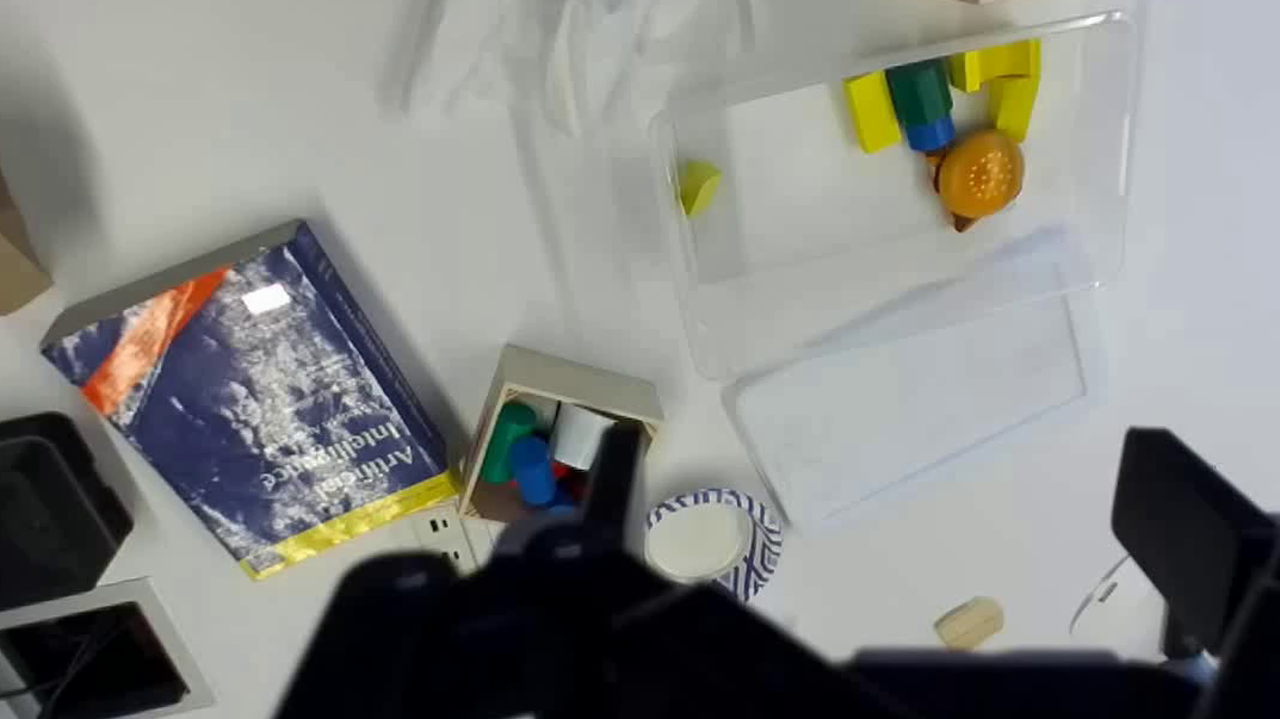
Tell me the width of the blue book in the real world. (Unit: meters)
0.186

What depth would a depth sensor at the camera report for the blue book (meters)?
0.616

